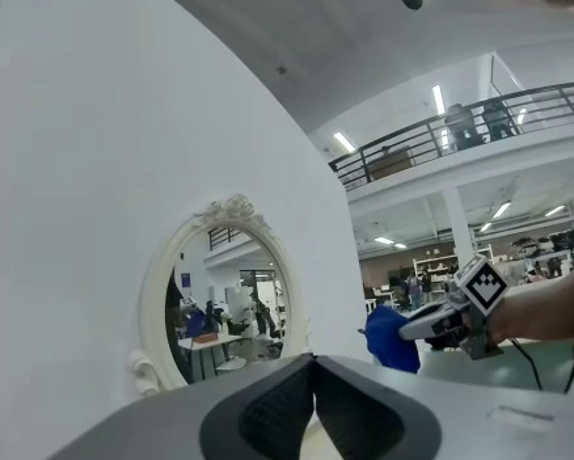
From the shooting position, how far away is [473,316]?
0.633ft

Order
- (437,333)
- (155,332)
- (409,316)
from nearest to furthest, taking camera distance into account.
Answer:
1. (437,333)
2. (409,316)
3. (155,332)

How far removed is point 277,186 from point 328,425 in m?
0.858

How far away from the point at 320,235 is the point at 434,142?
3193 mm

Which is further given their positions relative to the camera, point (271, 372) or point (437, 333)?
point (437, 333)

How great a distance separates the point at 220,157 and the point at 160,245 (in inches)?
14.78

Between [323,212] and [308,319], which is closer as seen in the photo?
[308,319]

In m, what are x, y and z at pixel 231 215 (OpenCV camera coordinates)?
(-0.175, -0.047, 0.623)

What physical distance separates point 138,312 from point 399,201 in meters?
3.374

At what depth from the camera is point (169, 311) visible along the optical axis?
442 mm

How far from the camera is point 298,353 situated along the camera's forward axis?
2.201ft

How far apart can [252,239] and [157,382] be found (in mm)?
520

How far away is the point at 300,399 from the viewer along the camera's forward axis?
79 millimetres

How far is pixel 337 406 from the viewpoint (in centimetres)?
6.9

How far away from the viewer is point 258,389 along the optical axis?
62 millimetres

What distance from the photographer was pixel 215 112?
2.386 ft

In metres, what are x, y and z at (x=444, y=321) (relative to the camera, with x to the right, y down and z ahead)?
(0.240, 0.135, 0.226)

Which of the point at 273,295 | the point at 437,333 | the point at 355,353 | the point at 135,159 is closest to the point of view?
the point at 437,333

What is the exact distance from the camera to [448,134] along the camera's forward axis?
2.641 m

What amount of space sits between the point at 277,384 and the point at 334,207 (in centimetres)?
129.6

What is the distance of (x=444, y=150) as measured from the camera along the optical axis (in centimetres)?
268.1

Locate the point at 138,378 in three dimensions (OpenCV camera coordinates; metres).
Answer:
(-0.344, 0.313, 0.316)
